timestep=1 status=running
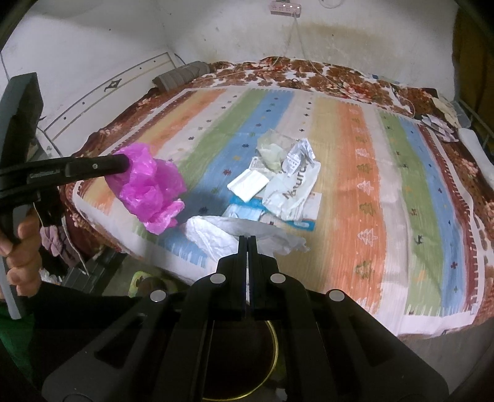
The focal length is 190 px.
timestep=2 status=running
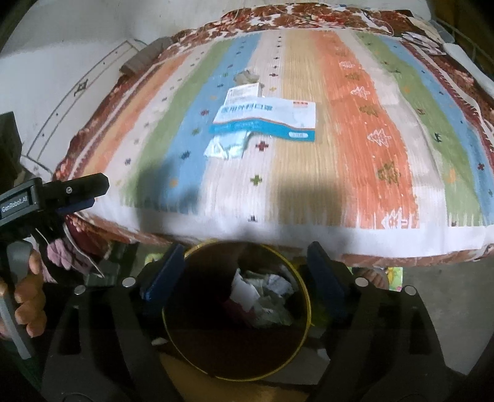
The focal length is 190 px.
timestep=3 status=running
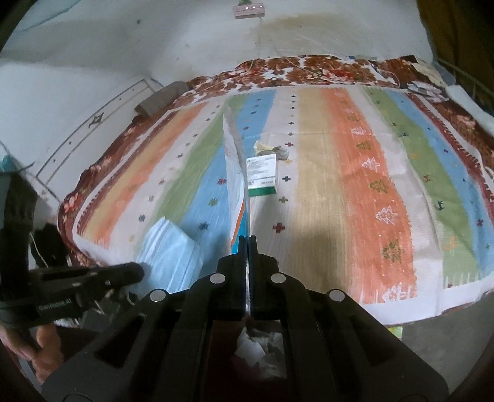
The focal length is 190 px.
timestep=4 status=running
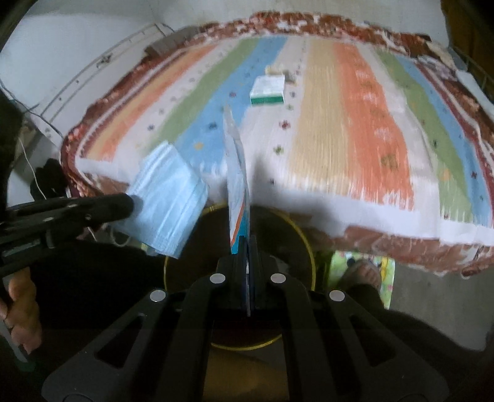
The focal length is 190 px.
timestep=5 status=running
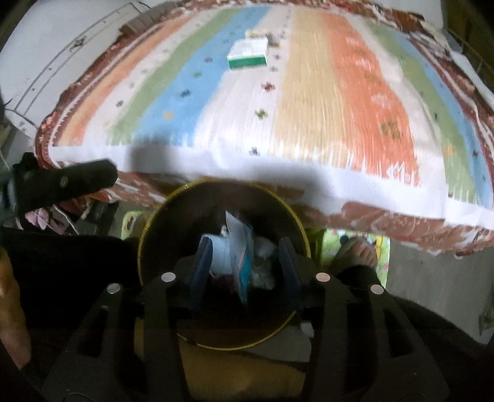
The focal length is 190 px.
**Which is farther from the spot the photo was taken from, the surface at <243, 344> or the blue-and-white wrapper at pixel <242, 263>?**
the blue-and-white wrapper at pixel <242, 263>

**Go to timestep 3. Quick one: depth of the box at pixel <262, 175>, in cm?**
36.9 cm

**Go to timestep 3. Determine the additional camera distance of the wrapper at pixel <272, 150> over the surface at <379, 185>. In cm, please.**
11.2 cm

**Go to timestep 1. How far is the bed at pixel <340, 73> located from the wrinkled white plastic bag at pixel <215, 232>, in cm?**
113.8 cm

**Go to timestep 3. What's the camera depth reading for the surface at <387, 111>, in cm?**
46.6 cm

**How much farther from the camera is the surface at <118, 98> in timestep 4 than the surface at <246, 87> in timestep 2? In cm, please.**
31.2 cm

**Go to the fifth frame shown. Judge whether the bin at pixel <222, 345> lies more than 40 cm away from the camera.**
no

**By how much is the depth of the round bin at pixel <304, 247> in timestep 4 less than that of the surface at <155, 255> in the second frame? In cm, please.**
35.4 cm

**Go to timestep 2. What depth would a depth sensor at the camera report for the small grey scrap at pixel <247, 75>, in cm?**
34.1 cm

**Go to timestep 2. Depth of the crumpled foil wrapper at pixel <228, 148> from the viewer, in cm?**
28.2 cm

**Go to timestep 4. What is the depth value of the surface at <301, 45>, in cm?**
55.4 cm

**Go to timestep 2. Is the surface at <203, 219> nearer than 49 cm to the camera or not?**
yes

